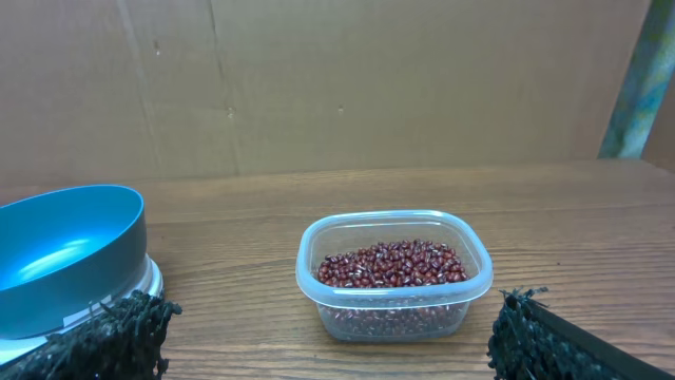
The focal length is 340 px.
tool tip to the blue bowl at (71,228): 393 millimetres.
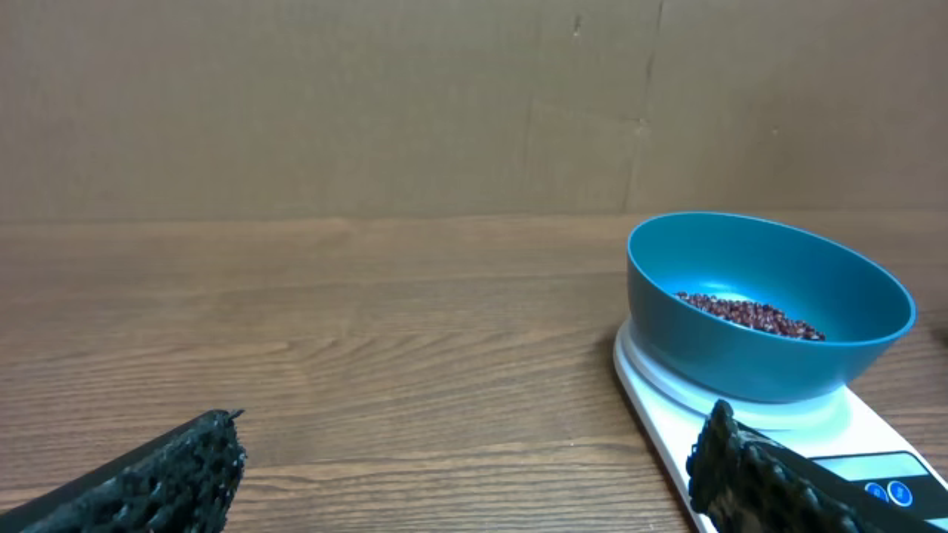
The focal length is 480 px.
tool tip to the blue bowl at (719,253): 359 millimetres.
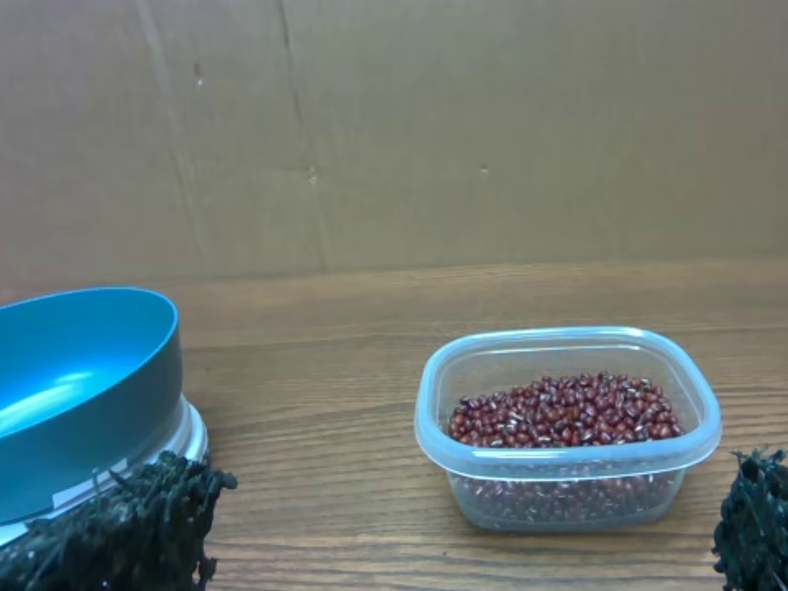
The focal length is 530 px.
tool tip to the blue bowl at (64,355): 393 millimetres.
